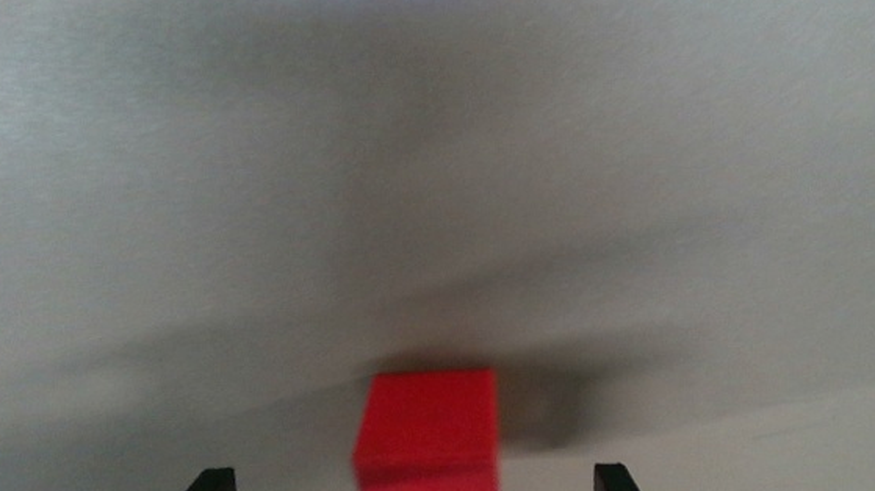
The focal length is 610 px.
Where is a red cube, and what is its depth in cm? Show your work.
Position in the image: (426, 449)
Edge pixels: (354, 467), (497, 461)
Apparent size = sqrt((497 - 354)**2 + (467 - 461)**2) = 143 px
True size ~ 3.5 cm
Depth = focal length * true size / apparent size = 610 * 3.5 / 143 = 14.9 cm
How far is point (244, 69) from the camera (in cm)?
14.0
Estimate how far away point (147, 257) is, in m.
0.163
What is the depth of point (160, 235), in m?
0.160
